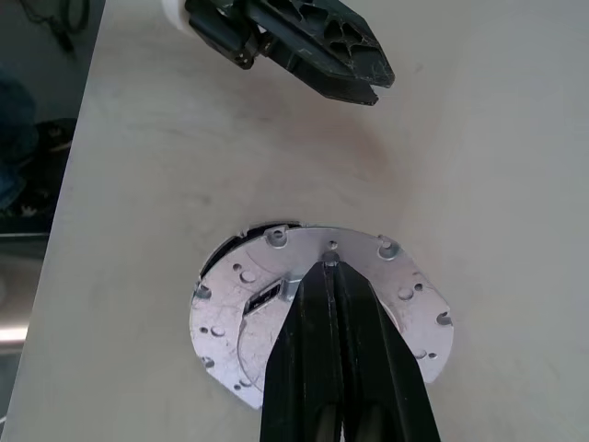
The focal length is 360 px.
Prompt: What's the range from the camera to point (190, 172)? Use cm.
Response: 23.9 cm

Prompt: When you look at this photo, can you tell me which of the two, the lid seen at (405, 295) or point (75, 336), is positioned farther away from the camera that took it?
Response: point (75, 336)

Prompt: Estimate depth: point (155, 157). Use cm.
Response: 24.1 cm

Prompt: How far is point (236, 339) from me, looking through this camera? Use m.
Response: 0.128 m

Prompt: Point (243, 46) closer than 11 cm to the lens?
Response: nope

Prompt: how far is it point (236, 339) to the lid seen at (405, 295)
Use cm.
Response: 6.0 cm

